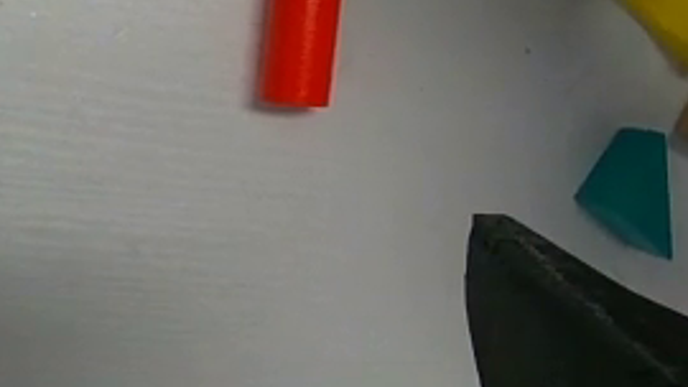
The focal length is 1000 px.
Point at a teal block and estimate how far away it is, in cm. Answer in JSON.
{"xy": [623, 194], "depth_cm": 37.2}
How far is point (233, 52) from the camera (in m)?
0.35
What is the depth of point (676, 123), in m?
0.40
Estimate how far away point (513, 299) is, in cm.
12.3
